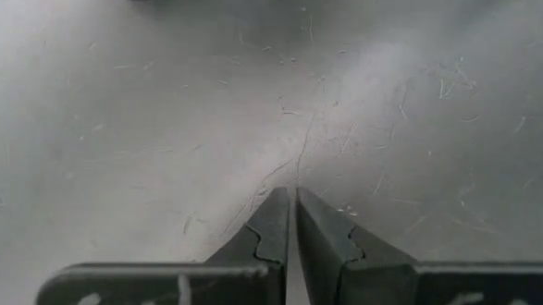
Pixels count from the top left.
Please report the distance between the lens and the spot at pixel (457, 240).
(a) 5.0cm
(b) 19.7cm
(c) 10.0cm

b

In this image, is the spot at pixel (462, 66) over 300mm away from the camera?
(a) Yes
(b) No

b

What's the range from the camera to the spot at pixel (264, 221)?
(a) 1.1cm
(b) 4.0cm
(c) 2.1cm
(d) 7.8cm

d

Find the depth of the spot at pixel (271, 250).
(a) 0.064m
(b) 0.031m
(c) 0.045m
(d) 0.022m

a

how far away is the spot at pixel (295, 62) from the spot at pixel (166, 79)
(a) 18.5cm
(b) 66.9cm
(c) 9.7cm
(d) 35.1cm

c

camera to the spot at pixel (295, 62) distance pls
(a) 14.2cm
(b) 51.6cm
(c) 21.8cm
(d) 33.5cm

c

